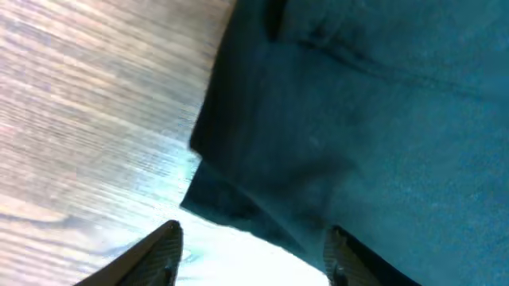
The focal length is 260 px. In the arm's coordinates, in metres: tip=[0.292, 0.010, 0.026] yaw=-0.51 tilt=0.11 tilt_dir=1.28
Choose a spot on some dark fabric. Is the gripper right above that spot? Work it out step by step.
Dark fabric: pixel (352, 128)
Where the gripper would land: (255, 186)
Error right in the picture ≈ 0.043 m
Error up in the picture ≈ 0.031 m
Picture right, in the arm's axes = (cos(yaw), sin(yaw)) = (cos(-0.51), sin(-0.51)) = (0.873, -0.488)
Picture up, in the arm's axes = (-sin(yaw), cos(yaw)) = (0.488, 0.873)
Move = error right · picture right + error up · picture up = 0.043 · (0.873, -0.488) + 0.031 · (0.488, 0.873) = (0.053, 0.006) m
New position = tip + move = (0.292, 0.010) + (0.053, 0.006) = (0.345, 0.016) m
Length of the move = √(0.053² + 0.006²) = 0.053 m
Lined up (within 0.02 m)? 0.053 ≥ 0.02, so no
